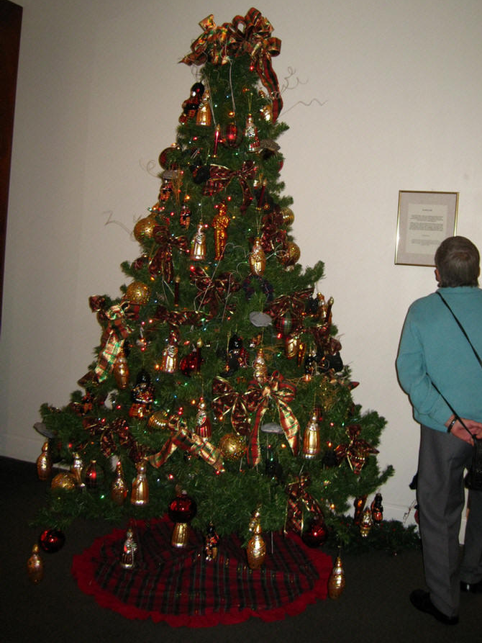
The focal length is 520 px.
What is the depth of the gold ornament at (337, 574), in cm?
222.7
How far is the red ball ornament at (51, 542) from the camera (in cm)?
224.2
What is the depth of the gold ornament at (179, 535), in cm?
222.5
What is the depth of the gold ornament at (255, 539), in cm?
209.0
